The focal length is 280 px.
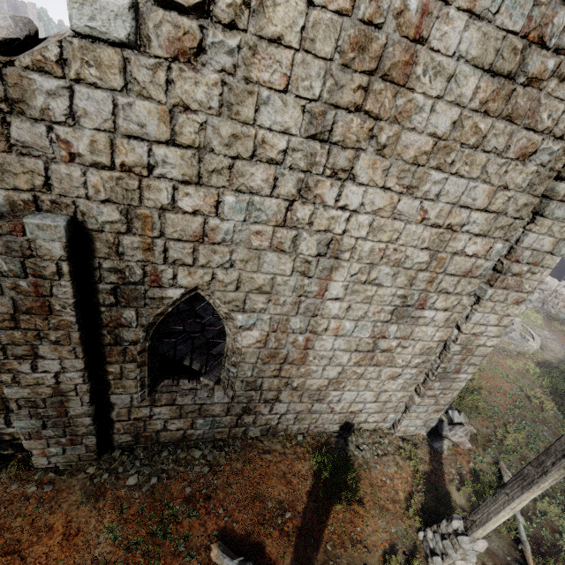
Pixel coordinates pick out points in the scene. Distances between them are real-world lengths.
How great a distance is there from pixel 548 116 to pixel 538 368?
1266 cm

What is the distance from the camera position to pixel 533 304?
19.6 meters

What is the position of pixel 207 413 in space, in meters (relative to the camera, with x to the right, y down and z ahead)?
(-1.88, 3.30, 7.12)

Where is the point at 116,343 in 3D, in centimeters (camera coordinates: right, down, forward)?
(-322, 119, 547)

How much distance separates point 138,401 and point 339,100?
7096mm

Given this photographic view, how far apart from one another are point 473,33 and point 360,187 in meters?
2.42

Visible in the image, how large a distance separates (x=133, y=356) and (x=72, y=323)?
1406 millimetres

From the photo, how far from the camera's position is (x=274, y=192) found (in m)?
4.56

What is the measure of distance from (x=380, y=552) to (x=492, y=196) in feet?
25.8

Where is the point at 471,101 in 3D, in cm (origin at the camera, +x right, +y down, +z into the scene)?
(292, -280, 436)

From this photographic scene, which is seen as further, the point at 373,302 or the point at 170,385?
the point at 170,385

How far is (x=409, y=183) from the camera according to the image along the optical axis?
4910 mm

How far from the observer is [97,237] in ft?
14.3

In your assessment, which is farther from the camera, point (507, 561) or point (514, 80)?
point (507, 561)

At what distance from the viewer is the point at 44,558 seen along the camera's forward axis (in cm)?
521

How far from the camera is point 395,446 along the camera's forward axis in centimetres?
848

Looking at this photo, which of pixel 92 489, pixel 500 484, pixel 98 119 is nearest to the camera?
pixel 98 119

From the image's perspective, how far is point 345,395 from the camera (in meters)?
7.78

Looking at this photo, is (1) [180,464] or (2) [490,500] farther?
(1) [180,464]

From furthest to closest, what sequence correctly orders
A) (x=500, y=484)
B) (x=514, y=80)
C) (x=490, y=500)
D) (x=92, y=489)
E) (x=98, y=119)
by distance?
(x=500, y=484) > (x=92, y=489) > (x=490, y=500) > (x=514, y=80) > (x=98, y=119)

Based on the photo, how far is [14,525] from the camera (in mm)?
5500

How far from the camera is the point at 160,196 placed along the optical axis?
13.9 feet

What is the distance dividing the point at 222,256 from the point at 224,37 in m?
2.97
